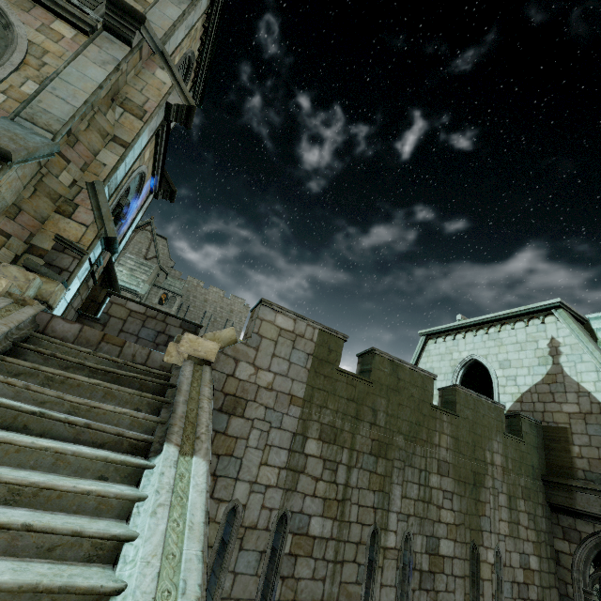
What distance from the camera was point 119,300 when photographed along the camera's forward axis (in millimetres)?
8367

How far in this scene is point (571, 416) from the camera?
9797 millimetres

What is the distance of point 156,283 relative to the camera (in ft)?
122

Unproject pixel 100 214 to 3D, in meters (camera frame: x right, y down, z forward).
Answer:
(-4.43, -1.91, 6.66)

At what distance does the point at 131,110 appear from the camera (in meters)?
7.75

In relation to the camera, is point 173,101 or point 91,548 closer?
point 91,548

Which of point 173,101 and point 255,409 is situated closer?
point 255,409

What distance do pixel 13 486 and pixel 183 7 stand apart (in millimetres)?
13048

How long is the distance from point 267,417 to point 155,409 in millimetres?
2270

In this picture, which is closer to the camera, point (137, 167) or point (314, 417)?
point (314, 417)

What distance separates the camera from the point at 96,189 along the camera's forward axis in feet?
22.0

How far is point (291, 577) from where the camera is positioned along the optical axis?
17.5 feet

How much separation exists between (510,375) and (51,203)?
50.7 feet

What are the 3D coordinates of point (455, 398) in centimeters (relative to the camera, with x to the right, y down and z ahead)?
(450, 284, 870)

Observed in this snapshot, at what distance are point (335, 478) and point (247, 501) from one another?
1919 mm

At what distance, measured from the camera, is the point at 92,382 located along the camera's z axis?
4.02 metres

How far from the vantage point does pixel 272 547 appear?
5.55 metres

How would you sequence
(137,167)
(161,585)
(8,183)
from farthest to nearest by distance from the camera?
(137,167)
(8,183)
(161,585)

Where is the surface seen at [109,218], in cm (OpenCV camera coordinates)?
(-425, -183, 668)

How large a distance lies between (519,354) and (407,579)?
9289 mm

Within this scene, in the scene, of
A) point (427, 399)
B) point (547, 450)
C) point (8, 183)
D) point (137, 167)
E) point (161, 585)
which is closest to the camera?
point (161, 585)

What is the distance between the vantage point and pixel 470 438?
28.0 feet

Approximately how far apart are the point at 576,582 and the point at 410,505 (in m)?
6.11
